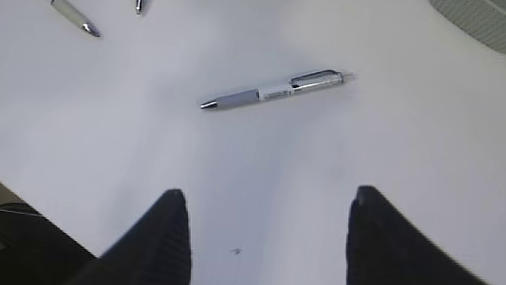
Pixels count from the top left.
Query: fingertips to the blue-grey pen at 278,89, forward component along the tool axis only?
Result: 32.2 cm
Query: Should the end effector go left or right so it's aligned with the blue-grey pen at 278,89?
Result: Right
